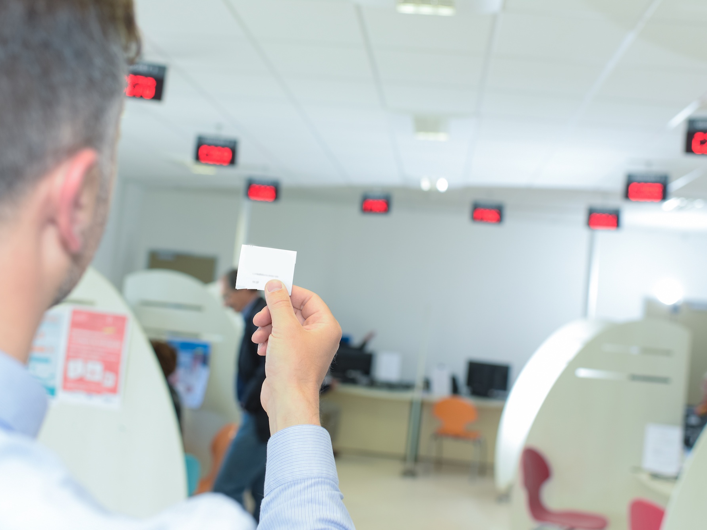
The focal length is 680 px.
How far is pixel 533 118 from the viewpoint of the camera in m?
5.17

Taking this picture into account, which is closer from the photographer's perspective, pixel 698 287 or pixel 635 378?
pixel 635 378

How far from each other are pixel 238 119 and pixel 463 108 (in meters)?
2.07

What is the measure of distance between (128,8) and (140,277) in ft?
16.2

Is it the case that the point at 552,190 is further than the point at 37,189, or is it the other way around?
the point at 552,190

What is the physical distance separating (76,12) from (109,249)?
398 inches

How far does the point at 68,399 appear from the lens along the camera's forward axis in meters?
2.40

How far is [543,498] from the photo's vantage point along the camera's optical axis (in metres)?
4.31

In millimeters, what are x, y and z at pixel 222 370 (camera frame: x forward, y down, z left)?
(5161, 796, 986)

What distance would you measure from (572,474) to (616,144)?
2855mm

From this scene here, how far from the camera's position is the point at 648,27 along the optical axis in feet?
11.1

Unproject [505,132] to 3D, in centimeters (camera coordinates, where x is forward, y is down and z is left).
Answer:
(565, -110, -126)

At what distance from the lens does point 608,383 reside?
4.22m

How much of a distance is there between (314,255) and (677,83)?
22.7 feet

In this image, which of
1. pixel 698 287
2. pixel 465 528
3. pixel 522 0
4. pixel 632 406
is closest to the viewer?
pixel 522 0

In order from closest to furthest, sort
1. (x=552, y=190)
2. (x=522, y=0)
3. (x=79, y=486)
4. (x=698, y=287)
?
(x=79, y=486), (x=522, y=0), (x=552, y=190), (x=698, y=287)

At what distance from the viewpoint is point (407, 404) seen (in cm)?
788

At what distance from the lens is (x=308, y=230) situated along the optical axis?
34.5 feet

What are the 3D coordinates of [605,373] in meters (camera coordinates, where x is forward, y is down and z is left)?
(4.23, 0.68, -1.57)

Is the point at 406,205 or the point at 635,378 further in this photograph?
the point at 406,205

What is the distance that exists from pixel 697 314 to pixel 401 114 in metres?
7.07

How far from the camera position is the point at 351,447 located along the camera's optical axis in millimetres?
7900

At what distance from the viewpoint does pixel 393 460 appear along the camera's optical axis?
7.77m
